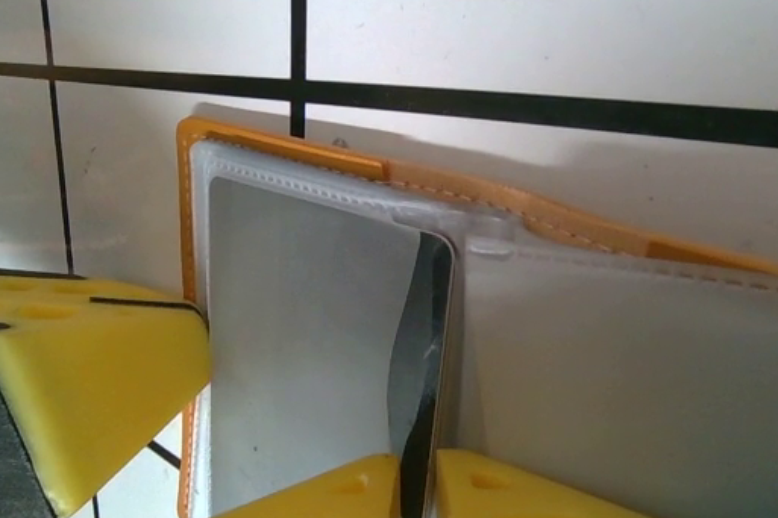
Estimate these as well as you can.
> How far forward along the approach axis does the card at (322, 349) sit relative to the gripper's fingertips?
1.8 centimeters
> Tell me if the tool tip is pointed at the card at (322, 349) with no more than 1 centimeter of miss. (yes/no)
no
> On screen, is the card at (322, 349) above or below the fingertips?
above
